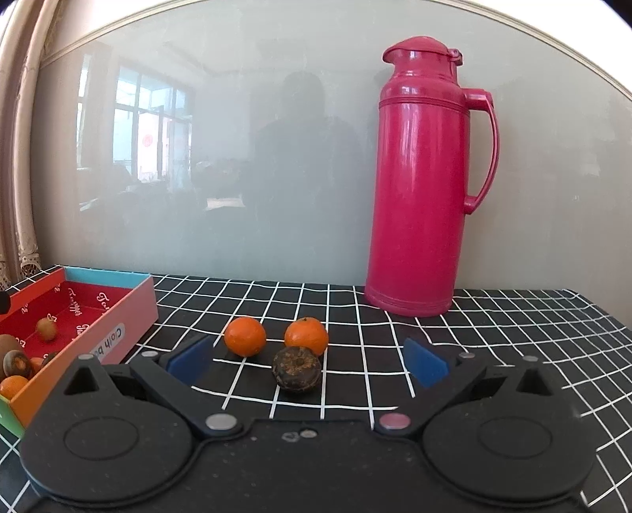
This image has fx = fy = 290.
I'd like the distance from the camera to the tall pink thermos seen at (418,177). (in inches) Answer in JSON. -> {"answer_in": 12.9}
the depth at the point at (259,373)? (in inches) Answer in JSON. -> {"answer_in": 9.9}
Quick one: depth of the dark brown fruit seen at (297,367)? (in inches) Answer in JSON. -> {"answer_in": 9.1}
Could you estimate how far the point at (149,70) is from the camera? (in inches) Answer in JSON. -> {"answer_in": 15.6}
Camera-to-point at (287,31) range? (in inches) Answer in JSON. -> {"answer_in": 14.6}
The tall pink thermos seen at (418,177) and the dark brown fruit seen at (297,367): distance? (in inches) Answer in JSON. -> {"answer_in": 10.1}
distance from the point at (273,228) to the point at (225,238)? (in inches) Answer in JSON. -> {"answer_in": 3.4}
